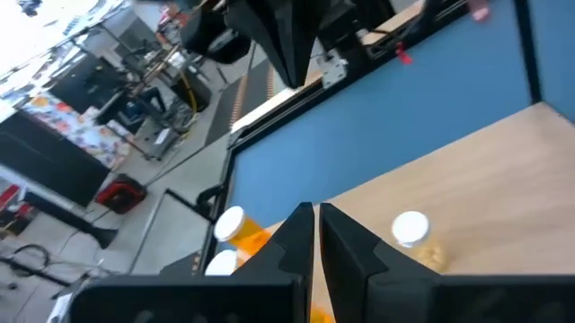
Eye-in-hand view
Compared with the spot at (361, 124), the spot at (213, 94) is farther from the lens by 381 centimeters.
From where the picture was taken, the spot at (393, 165) is about 40 centimeters away.
From the spot at (340, 83) to the spot at (42, 48) it is 438 centimeters.
A straight line from the spot at (213, 94) to the spot at (80, 146) would be 187 centimeters long.
Of the spot at (37, 306) and the spot at (42, 48), the one with the larger depth is the spot at (42, 48).
Straight-line distance, the spot at (393, 165) to the spot at (361, 124): 13 centimeters.
Depth-wise, of the spot at (340, 83) and the spot at (80, 146), the nearer is the spot at (340, 83).
